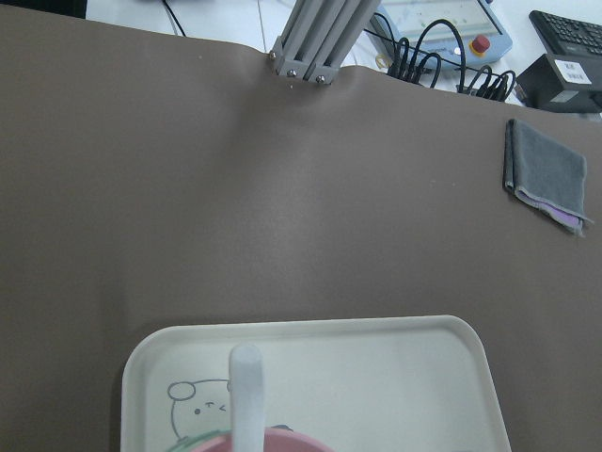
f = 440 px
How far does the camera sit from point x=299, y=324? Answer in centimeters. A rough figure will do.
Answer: 34
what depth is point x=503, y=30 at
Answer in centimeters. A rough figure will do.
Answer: 82
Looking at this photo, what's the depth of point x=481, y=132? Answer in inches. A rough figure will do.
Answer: 22
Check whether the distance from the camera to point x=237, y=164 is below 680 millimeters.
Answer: yep
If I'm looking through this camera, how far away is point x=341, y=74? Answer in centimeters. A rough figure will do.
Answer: 49
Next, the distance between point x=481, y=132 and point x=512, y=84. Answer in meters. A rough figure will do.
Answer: 0.19
